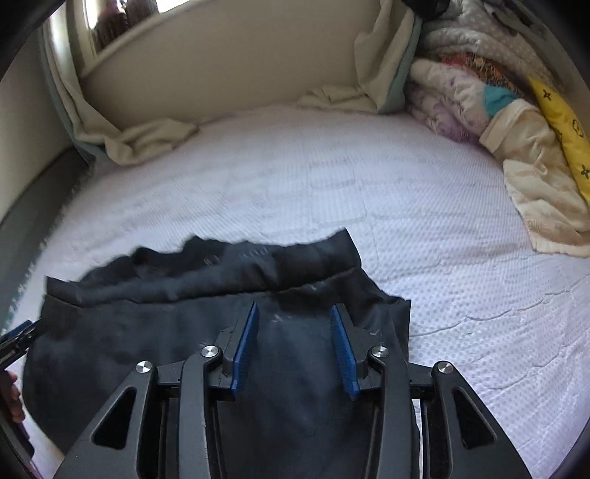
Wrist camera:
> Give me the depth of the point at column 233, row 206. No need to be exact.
13 in.
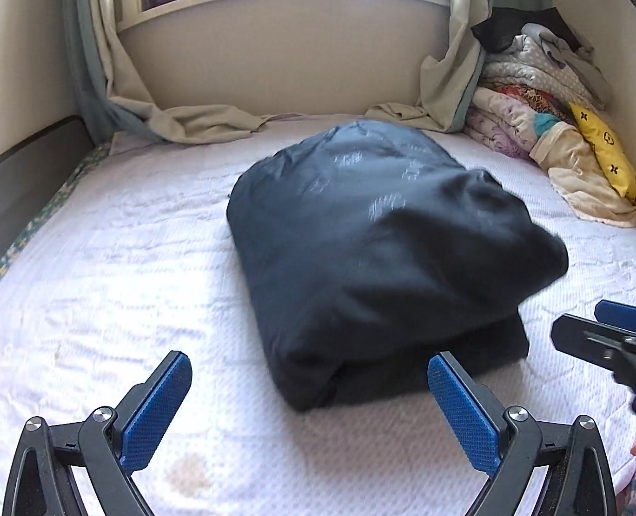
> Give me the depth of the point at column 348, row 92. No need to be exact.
35 in.
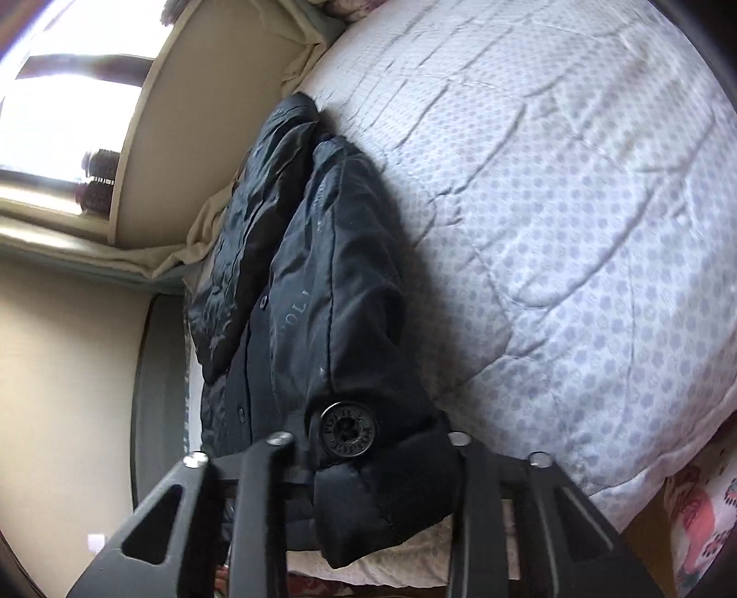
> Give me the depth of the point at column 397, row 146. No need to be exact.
7 in.
